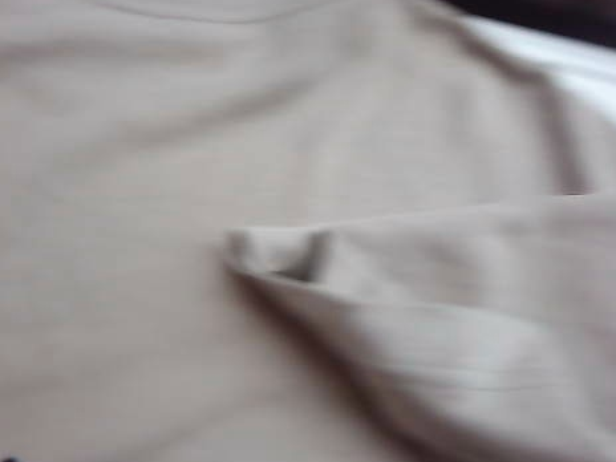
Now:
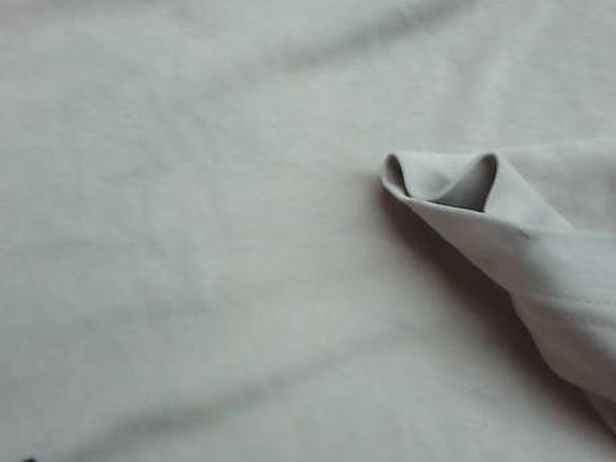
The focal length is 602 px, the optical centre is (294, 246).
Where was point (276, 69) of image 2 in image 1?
[126, 148]
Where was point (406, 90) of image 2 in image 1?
[252, 169]
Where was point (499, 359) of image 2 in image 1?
[345, 417]
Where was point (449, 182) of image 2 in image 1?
[291, 256]
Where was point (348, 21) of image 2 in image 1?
[195, 104]
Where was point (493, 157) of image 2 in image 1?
[327, 231]
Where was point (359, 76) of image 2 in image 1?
[207, 155]
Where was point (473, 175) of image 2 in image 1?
[311, 250]
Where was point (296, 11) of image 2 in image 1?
[145, 93]
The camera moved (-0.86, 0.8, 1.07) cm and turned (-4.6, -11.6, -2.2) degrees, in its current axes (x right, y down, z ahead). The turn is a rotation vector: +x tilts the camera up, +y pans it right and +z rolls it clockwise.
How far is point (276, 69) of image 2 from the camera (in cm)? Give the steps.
Match in image 1: (126, 148)
Lens distortion: small
Without the rotation = (126, 148) rotated by (4.6, 11.6, 2.2) degrees = (255, 98)
Shift in y = 98 - 69 = 29 px
Pixels from centre = 98 - 246 = -148 px
Depth = (focal length * move down - pixels from centre * move ahead) / shift = (602 * 0.8 - (-148) * 1.07) / 29 = (481.6 - (-158.36)) / 29 = 639.96 / 29 = 22.1 cm
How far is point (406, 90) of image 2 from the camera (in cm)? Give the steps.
Match in image 1: (252, 169)
Lens distortion: small
Without the rotation = (252, 169) rotated by (4.6, 11.6, 2.2) degrees = (379, 119)
Shift in y = 119 - 90 = 29 px
Pixels from centre = 119 - 246 = -127 px
Depth = (focal length * move down - pixels from centre * move ahead) / shift = (602 * 0.8 - (-127) * 1.07) / 29 = (481.6 - (-135.89)) / 29 = 617.49 / 29 = 21.3 cm
